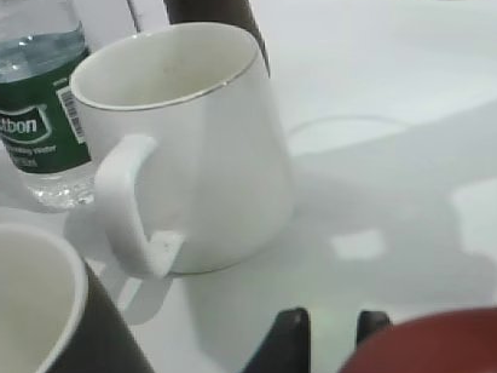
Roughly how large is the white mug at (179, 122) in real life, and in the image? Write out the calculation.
Real size ≈ 11.7 cm
Edges: (159, 29), (212, 270)
Size in pixels = √((212 - 159)² + (270 - 29)²) = 247 px
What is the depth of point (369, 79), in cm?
40.9
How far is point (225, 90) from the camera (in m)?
0.237
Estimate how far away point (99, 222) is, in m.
0.313
